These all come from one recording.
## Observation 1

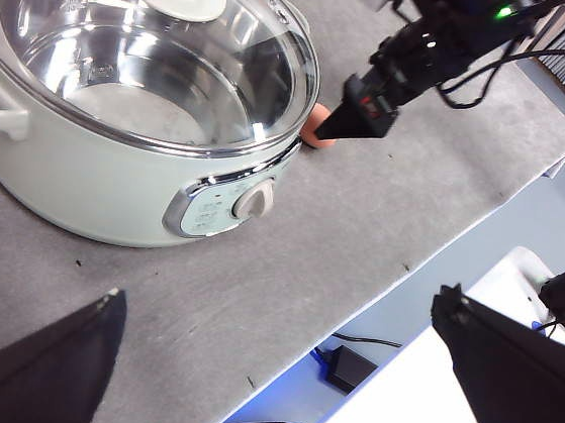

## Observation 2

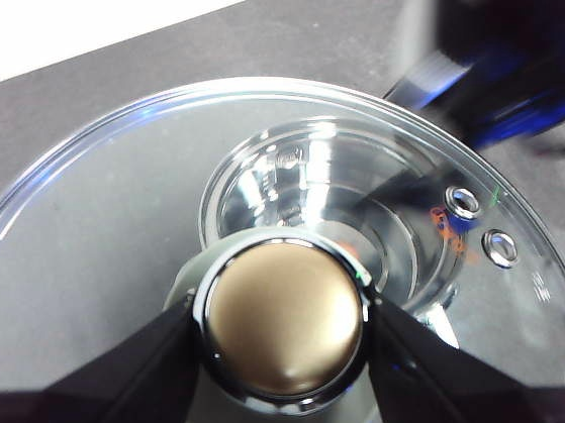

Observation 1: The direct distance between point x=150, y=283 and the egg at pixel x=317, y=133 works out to twenty-five centimetres.
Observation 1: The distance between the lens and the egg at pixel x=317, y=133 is fifty centimetres.
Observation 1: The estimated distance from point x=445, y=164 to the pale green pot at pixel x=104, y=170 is forty-nine centimetres.
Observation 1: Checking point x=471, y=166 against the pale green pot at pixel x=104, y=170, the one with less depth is the pale green pot at pixel x=104, y=170.
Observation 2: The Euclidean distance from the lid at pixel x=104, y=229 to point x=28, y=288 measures ten centimetres.
